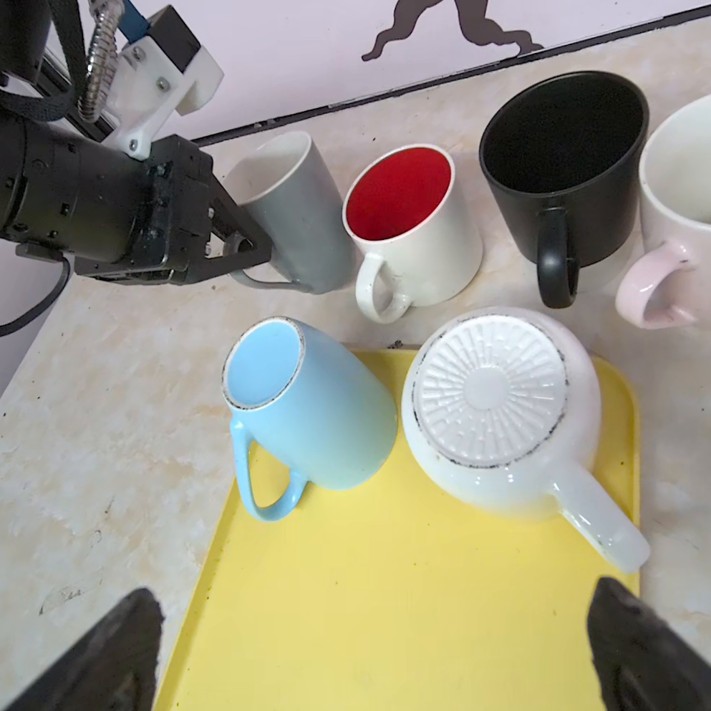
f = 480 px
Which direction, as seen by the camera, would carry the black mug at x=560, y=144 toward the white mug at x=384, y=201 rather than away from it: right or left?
left
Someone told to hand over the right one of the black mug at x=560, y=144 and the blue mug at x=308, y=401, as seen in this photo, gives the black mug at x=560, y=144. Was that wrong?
no
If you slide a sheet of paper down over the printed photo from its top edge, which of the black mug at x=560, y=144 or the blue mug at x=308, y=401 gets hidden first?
the black mug
